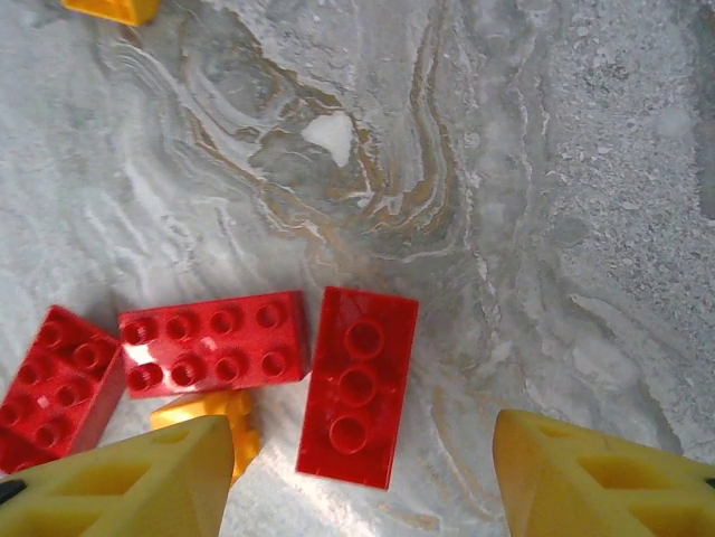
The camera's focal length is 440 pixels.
Which is closer to the fingertips of the gripper in this image, the three-stud red brick @ (358,386) or the eight-stud red brick @ (212,341)? Return JSON.
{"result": "three-stud red brick"}
in this photo, which way does the three-stud red brick @ (358,386) have to slide to end up at the small orange brick @ (242,427): right or left? Return JSON.
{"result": "left"}
Image question: is the small orange brick @ (242,427) up or down from the eight-stud red brick @ (212,341)? Return JSON.
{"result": "down"}
